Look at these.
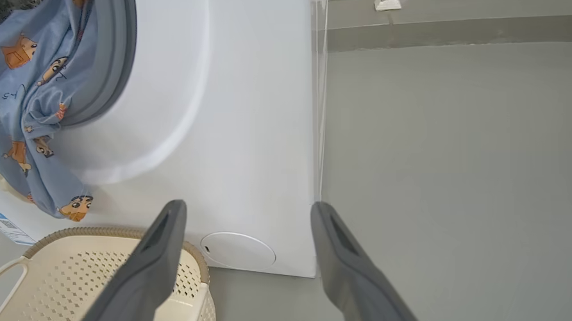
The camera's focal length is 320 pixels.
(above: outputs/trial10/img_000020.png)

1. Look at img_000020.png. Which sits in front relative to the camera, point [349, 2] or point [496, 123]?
Point [496, 123].
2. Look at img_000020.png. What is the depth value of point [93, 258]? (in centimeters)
~43 cm.
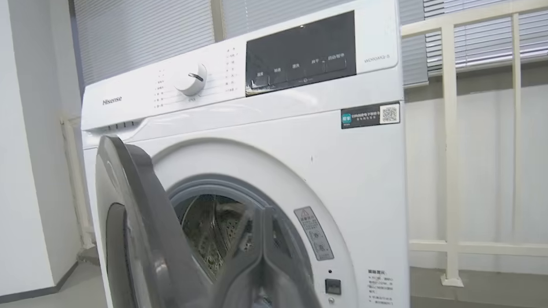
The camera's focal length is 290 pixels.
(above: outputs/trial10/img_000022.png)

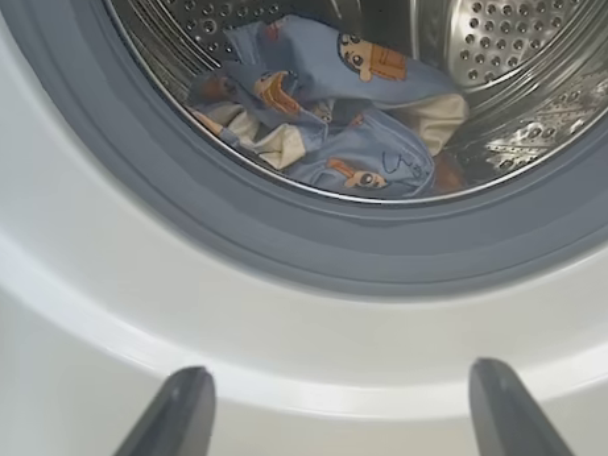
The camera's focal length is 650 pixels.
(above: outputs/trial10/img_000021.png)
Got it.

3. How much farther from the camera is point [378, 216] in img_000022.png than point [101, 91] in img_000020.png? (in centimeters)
7 cm.
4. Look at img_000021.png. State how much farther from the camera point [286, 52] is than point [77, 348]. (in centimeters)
~9 cm.
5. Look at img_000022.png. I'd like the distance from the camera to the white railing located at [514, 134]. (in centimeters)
~99 cm.
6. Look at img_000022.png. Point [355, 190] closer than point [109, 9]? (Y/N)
Y.
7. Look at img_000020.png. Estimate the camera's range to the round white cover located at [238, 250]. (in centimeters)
~42 cm.
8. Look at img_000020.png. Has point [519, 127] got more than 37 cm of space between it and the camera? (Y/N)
Y.
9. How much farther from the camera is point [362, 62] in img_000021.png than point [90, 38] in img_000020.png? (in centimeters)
12 cm.
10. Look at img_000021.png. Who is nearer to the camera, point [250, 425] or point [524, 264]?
Point [524, 264].
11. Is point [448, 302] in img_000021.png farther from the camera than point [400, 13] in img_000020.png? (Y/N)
N.
